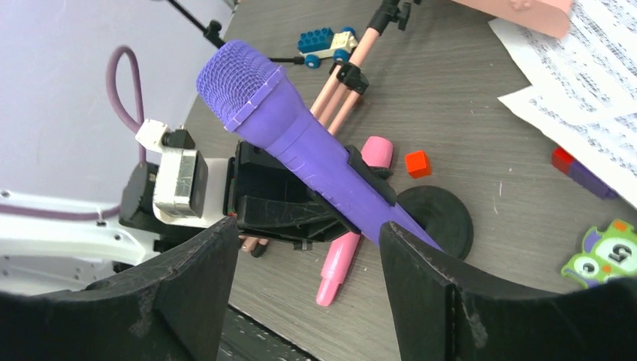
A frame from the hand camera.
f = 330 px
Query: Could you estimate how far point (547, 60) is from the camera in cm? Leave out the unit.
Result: 38.3
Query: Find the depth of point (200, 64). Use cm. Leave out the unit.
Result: 91.3
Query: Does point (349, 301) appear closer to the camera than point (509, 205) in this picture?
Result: No
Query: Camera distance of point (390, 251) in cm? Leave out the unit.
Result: 12.7
